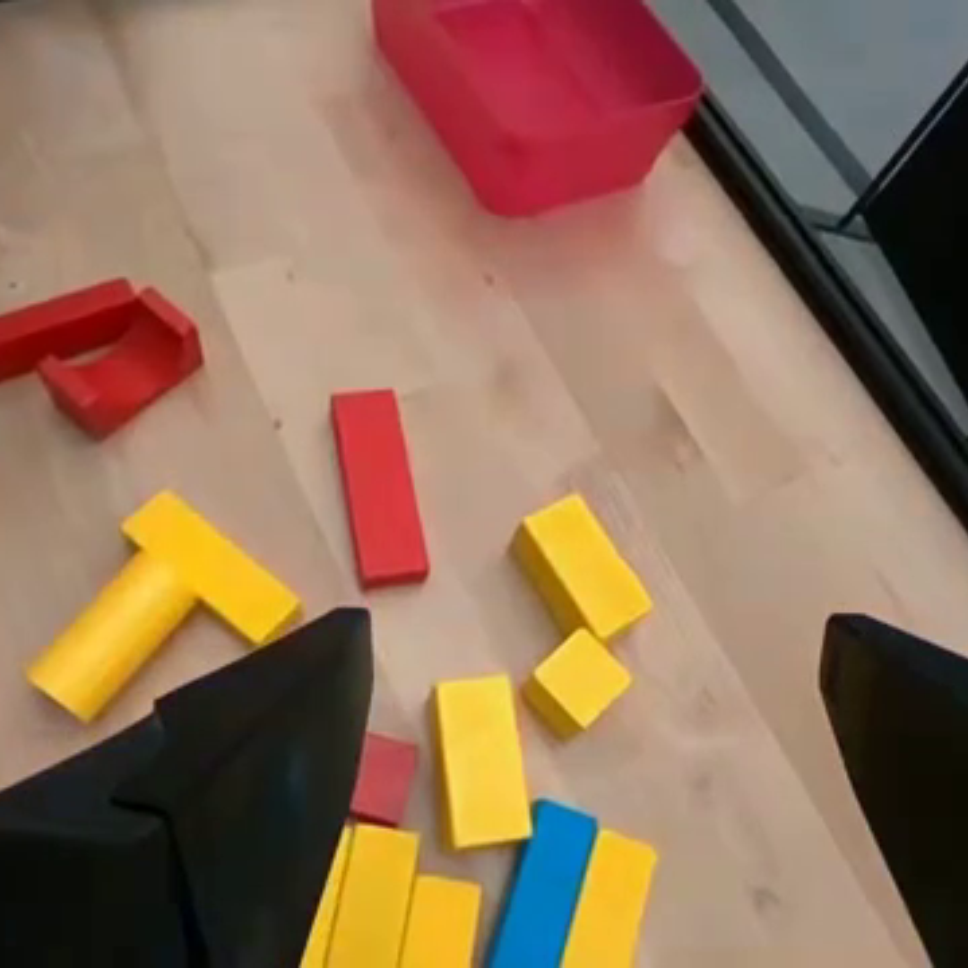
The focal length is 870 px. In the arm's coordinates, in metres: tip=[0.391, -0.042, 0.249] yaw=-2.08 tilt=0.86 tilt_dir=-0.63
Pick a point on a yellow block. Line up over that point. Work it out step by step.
Yellow block: at (482, 775)
Going straight down, the gripper lands at: (468, 839)
Offset right in the image ≈ 0.005 m
Offset up in the image ≈ 0.022 m
Image right, in the arm's axes = (cos(yaw), sin(yaw)) = (cos(-2.08), sin(-2.08)) = (-0.487, -0.873)
Image up, in the arm's axes = (-sin(yaw), cos(yaw)) = (0.873, -0.487)
Move = offset right × image right + offset up × image up = 0.005 × (-0.487, -0.873) + 0.022 × (0.873, -0.487) = (0.017, -0.015) m
Target = tip + move = (0.391, -0.042) + (0.017, -0.015) = (0.408, -0.057) m
Length of the move = √(0.017² + (-0.015)²) = 0.023 m
Lined up before moving (within 0.02 m)? 0.023 ≥ 0.02, so no
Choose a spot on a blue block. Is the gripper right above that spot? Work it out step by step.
Blue block: at (549, 875)
Going straight down, the gripper lands at: (468, 839)
Offset right in the image ≈ 0.032 m
Offset up in the image ≈ -0.011 m
Image right, in the arm's axes = (cos(yaw), sin(yaw)) = (cos(-2.08), sin(-2.08)) = (-0.487, -0.873)
Image up, in the arm's axes = (-sin(yaw), cos(yaw)) = (0.873, -0.487)
Move = offset right × image right + offset up × image up = 0.032 × (-0.487, -0.873) + (-0.011) × (0.873, -0.487) = (-0.025, -0.023) m
Target = tip + move = (0.391, -0.042) + (-0.025, -0.023) = (0.366, -0.065) m
Length of the move = √((-0.025)² + (-0.023)²) = 0.034 m
Lined up (within 0.02 m)? 0.034 ≥ 0.02, so no
